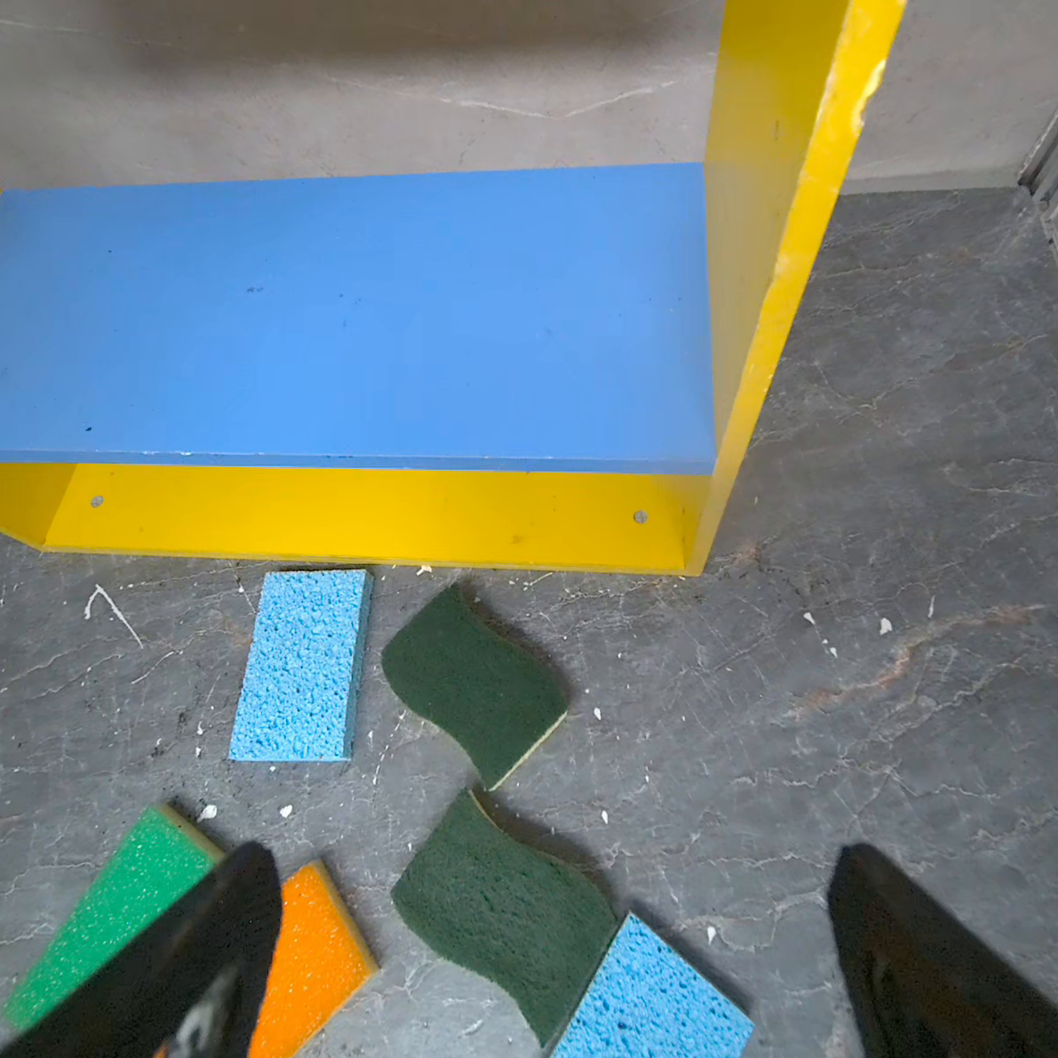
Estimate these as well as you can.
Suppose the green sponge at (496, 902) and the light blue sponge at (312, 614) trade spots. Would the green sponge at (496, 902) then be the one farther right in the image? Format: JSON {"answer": "no"}
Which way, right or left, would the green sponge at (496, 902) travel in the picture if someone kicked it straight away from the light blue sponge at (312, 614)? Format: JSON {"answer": "right"}
